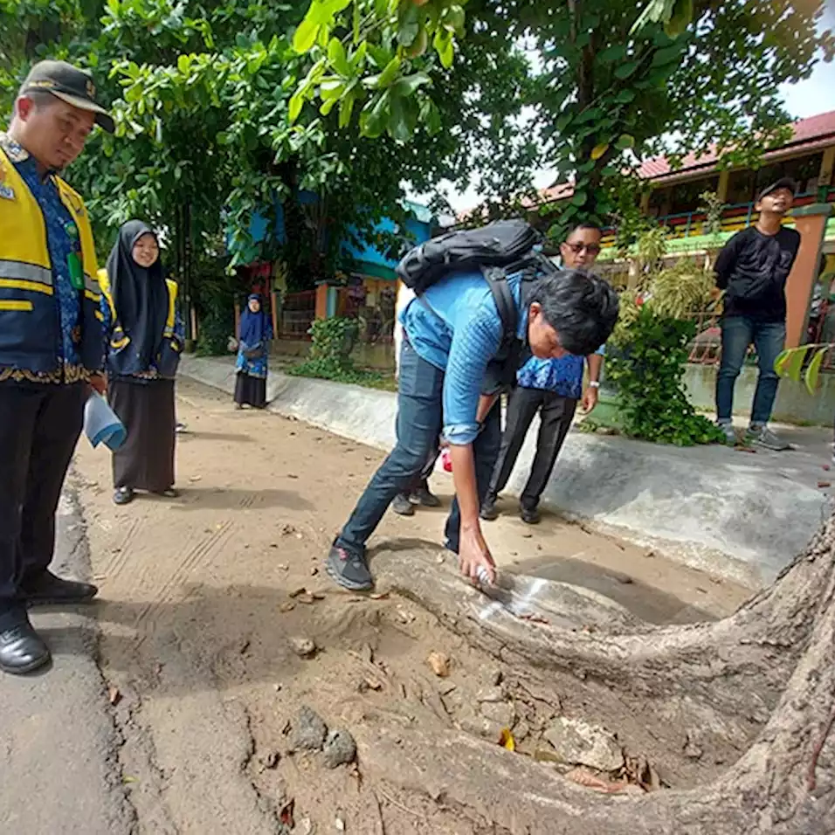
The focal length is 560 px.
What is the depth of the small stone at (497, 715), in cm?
182.5
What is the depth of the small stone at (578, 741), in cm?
168.4
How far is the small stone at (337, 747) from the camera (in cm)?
158.6
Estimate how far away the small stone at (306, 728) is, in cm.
164.8
